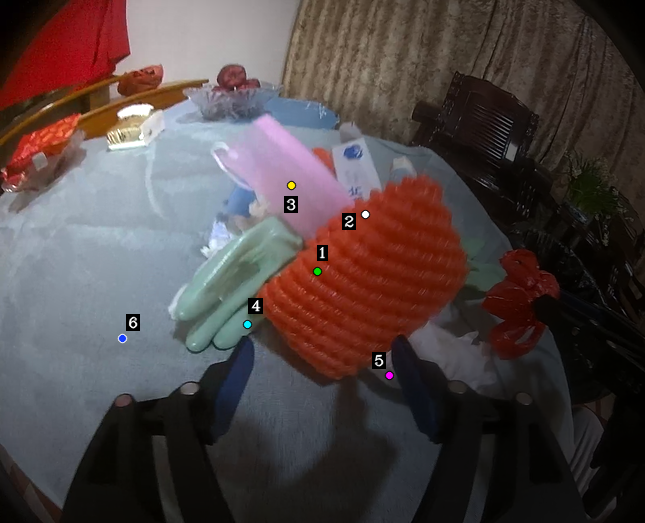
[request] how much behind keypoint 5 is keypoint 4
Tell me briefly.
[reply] Keypoint 4 sits deeper in the scene than keypoint 5, by 20 millimeters.
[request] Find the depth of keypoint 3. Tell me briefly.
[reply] From where the picture was taken, keypoint 3 is about 142 millimeters away.
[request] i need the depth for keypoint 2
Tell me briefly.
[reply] The depth of keypoint 2 is 107 millimeters.
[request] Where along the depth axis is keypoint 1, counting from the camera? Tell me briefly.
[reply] Keypoint 1 is at a depth of 112 millimeters.
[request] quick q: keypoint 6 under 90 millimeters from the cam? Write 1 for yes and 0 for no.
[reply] 0
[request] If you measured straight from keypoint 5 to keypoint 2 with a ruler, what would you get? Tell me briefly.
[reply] The real-world distance between keypoint 5 and keypoint 2 is approximately 87 millimeters.
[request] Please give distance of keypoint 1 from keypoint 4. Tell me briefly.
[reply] The vector from keypoint 1 to keypoint 4 has a length of 65 millimeters.
